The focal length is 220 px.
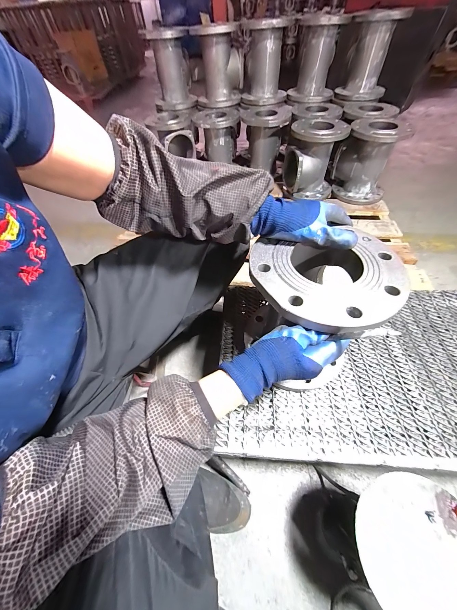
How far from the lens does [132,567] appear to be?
0.630 feet

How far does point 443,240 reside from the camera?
3.166ft

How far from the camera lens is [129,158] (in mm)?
256

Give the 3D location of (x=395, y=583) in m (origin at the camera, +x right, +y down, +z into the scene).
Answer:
(0.208, 0.345, 0.278)

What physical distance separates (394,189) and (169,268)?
56.48 inches

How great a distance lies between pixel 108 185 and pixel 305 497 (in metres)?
0.70

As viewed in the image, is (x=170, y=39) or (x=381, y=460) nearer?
(x=381, y=460)

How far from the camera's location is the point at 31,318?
0.685ft

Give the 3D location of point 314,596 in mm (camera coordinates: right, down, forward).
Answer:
(163, 550, 424)

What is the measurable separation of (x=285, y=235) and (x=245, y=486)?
558 mm

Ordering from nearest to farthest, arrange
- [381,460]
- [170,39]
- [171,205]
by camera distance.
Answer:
[171,205]
[381,460]
[170,39]

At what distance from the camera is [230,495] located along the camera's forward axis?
1.605 feet

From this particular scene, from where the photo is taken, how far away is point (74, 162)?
210mm

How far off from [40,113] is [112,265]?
0.24 m

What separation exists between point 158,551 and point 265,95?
145.8cm

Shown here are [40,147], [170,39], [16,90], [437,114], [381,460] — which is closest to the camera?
[16,90]

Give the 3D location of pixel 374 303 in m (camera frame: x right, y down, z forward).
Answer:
(0.178, -0.002, 0.274)

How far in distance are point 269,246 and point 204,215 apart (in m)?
0.11

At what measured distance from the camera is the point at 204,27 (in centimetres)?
88.6

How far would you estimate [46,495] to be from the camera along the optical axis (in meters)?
0.16

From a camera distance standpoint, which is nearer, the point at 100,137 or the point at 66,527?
the point at 66,527

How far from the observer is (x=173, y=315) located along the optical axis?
0.42 m

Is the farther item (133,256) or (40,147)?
(133,256)
